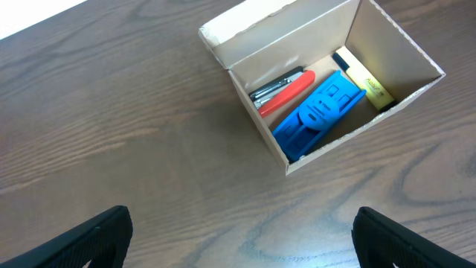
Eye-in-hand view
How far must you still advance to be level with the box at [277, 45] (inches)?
The box at [277, 45]: 10.0 in.
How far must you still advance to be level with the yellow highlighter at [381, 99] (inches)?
The yellow highlighter at [381, 99]: 10.3 in.
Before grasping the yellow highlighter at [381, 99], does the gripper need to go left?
Nope
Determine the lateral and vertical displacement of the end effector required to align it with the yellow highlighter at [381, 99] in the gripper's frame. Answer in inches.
It's 8.0 in right and 1.4 in down.
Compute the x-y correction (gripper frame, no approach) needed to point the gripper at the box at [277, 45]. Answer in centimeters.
Move 4.8 cm right and 3.8 cm up.
